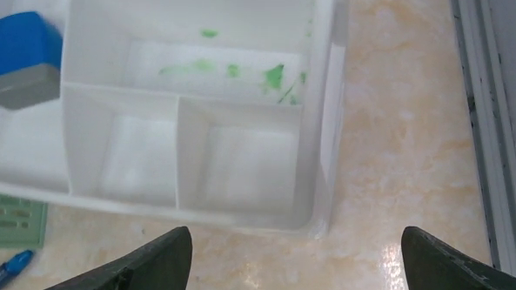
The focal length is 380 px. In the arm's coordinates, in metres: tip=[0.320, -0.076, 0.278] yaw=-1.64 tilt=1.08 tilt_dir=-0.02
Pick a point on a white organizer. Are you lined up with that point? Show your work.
White organizer: at (187, 134)
Where the gripper would land if lowered straight down: (322, 250)
Offset right in the picture: about -0.060 m
Offset up in the picture: about 0.053 m
Picture right, in the arm's axes = (cos(yaw), sin(yaw)) = (cos(-1.64), sin(-1.64)) = (-0.069, -0.998)
Picture up, in the arm's axes = (-sin(yaw), cos(yaw)) = (0.998, -0.069)
Move = offset right * picture right + offset up * picture up = -0.060 * (-0.069, -0.998) + 0.053 * (0.998, -0.069) = (0.057, 0.056) m
Target = tip + move = (0.320, -0.076) + (0.057, 0.056) = (0.377, -0.020) m
Length of the move = sqrt(0.057^2 + 0.056^2) = 0.080 m
Lined up (within 0.02 m)? 0.080 >= 0.02, so no
